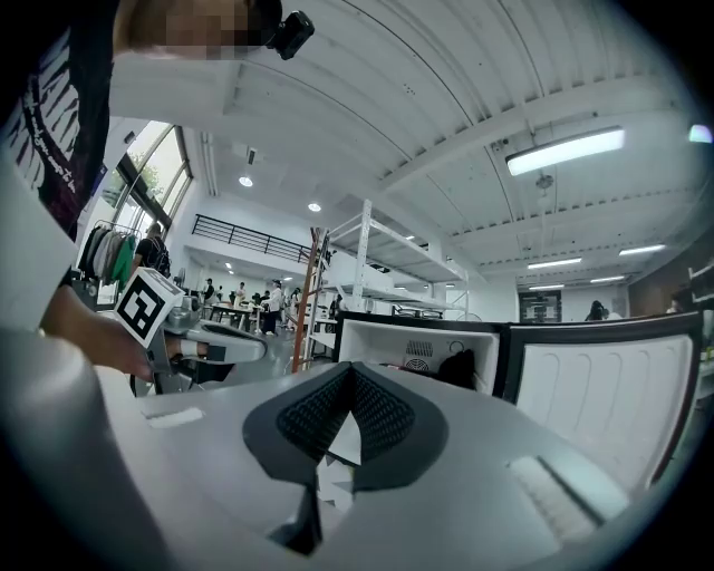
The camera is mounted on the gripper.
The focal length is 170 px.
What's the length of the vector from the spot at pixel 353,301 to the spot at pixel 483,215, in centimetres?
268.7

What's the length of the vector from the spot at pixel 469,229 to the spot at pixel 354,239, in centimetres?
255.3

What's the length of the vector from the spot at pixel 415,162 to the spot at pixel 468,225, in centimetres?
177.0

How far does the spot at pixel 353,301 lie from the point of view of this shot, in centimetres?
96.3

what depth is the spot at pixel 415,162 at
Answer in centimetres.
152.4

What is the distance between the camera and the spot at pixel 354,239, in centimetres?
142.3

